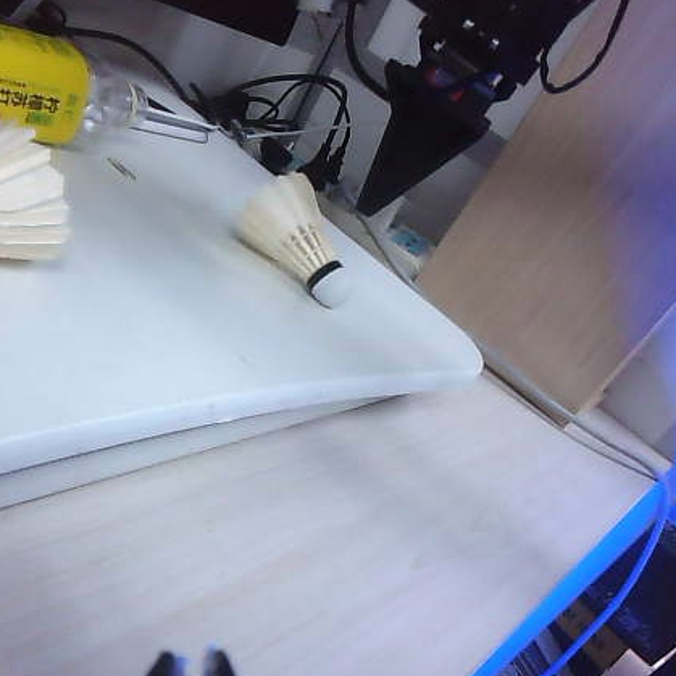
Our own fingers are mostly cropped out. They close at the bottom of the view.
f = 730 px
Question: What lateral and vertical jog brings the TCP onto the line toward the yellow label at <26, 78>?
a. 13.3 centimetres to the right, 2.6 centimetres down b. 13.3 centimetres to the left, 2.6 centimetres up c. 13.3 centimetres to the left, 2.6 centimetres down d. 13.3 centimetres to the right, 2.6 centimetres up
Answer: b

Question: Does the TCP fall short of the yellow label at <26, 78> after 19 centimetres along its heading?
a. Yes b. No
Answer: a

